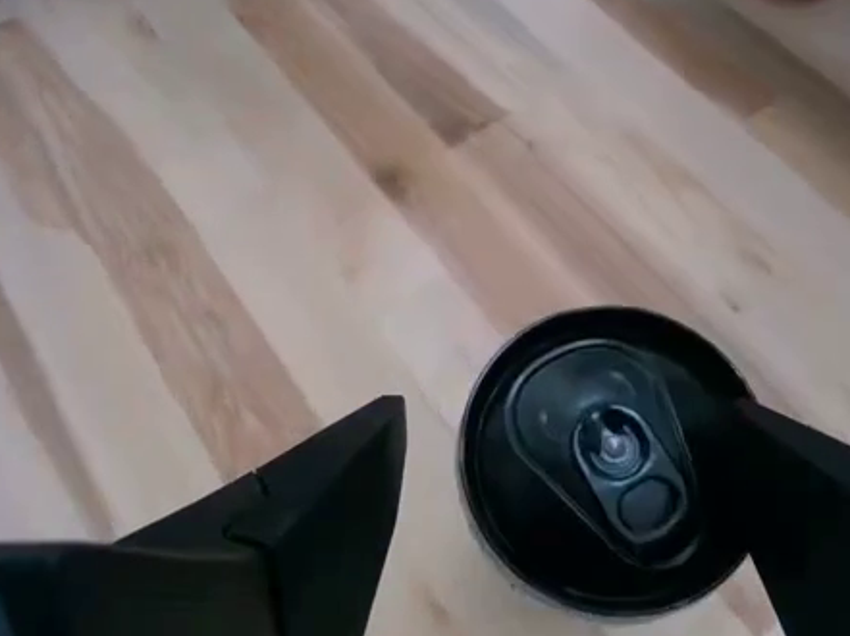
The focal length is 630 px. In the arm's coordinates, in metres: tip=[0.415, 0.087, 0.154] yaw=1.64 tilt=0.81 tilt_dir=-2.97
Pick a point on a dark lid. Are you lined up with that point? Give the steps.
Dark lid: pixel (590, 432)
Spot straight below the gripper: (566, 424)
Offset right in the picture ~ 0.005 m
Offset up in the picture ~ -0.001 m
Picture right, in the arm's axes = (cos(yaw), sin(yaw)) = (cos(1.64), sin(1.64)) = (-0.069, 0.998)
Picture up, in the arm's axes = (-sin(yaw), cos(yaw)) = (-0.998, -0.069)
Move = offset right * picture right + offset up * picture up = 0.005 * (-0.069, 0.998) + (-0.001) * (-0.998, -0.069) = (0.001, 0.005) m
Target = tip + move = (0.415, 0.087) + (0.001, 0.005) = (0.416, 0.092) m
Distance to move = sqrt(0.001**2 + 0.005**2) = 0.005 m
Lined up (within 0.02 m)? 0.005 < 0.02, so yes
